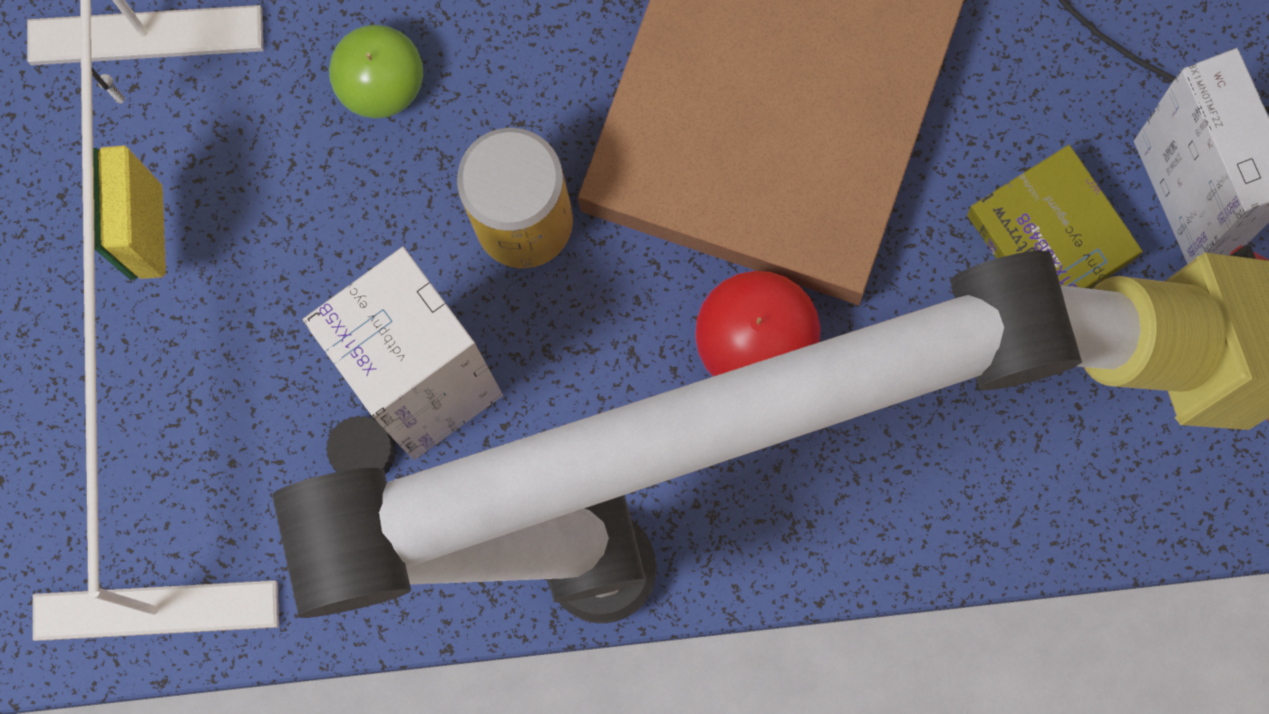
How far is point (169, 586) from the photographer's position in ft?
5.150

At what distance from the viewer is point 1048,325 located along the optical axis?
47.86 inches

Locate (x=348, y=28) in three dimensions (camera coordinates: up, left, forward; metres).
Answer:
(0.225, 0.196, 1.642)

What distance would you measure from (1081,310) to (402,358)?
401 mm

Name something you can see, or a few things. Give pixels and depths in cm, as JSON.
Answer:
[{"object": "can", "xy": [516, 197], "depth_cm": 149.3}, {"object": "box", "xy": [404, 354], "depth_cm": 140.0}]

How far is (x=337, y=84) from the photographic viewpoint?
159.0 cm

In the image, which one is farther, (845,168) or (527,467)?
(845,168)

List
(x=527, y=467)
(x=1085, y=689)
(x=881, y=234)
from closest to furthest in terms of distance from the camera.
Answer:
(x=527, y=467) → (x=881, y=234) → (x=1085, y=689)

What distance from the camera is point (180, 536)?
158.5 cm

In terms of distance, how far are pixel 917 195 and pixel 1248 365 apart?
37.1 cm

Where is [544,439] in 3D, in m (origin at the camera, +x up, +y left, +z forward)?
(-0.040, 0.043, 1.155)

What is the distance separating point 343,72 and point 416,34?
7.9 cm

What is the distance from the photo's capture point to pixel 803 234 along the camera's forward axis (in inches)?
61.67

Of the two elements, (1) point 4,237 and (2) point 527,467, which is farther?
(1) point 4,237

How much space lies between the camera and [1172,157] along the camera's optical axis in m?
1.536

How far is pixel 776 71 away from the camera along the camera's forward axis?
5.204 ft

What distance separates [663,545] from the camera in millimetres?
1574

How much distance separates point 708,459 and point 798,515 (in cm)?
40.9
